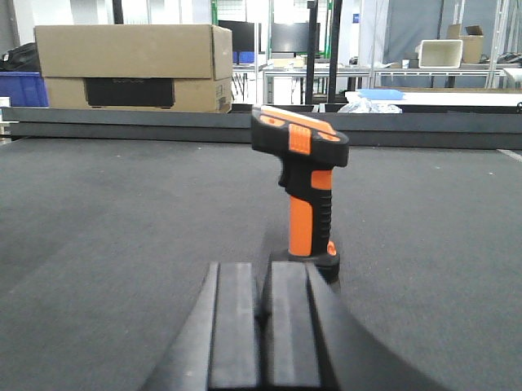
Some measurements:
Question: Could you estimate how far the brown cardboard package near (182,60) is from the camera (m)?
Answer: 1.058 meters

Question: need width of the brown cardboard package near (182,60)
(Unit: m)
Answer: 0.217 meters

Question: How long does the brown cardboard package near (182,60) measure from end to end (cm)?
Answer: 52.3 centimeters

